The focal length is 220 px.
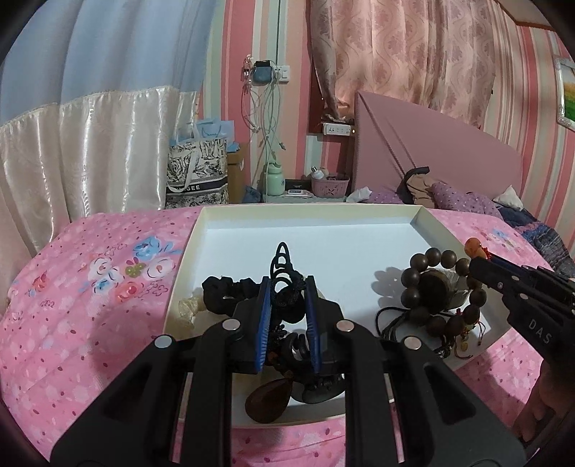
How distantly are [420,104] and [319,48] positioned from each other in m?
0.69

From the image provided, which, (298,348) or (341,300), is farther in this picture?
(341,300)

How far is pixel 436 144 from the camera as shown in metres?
1.04

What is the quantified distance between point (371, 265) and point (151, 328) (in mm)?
237

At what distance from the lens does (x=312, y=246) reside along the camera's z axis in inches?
10.45

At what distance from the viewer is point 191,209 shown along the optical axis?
321mm

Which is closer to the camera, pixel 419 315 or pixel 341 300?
pixel 419 315

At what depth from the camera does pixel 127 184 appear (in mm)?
471

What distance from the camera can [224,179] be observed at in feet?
2.55

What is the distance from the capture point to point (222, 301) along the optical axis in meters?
0.14

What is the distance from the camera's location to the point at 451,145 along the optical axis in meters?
1.05

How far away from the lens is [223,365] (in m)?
0.06

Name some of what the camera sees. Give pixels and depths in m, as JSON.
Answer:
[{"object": "dark brown pendant", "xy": [268, 401], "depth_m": 0.104}, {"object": "black scrunchie", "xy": [223, 291], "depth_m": 0.150}, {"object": "patterned bag", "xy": [198, 172], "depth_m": 0.684}, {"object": "white tray", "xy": [309, 234], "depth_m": 0.288}]

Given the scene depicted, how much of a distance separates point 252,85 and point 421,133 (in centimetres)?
95.4

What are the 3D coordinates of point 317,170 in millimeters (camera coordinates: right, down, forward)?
(161, -301, 1118)

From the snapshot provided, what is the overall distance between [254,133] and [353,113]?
20.89 inches

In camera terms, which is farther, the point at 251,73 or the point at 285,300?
the point at 251,73

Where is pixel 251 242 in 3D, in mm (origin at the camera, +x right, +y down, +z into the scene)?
(-42, 17, 267)
